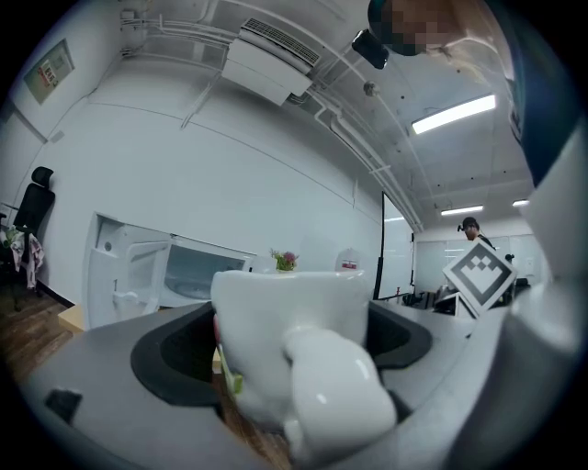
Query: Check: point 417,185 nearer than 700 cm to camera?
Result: Yes.
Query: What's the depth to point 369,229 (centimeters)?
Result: Maybe 261.3 cm.
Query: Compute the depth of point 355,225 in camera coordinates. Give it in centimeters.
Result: It's roughly 233.2 cm from the lens.
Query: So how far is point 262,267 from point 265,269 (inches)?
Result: My estimate is 0.7 in.
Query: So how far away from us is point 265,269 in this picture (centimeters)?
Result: 58.0 cm.
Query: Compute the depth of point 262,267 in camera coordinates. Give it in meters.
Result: Estimated at 0.574 m.
